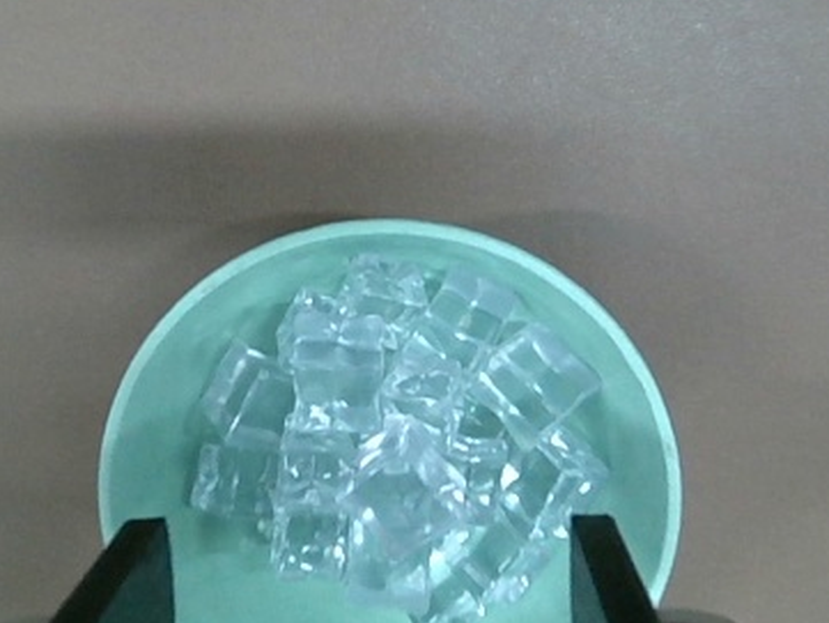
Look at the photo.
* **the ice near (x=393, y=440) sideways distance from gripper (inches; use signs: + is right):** +0.1
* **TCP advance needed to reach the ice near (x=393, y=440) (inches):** 3.0
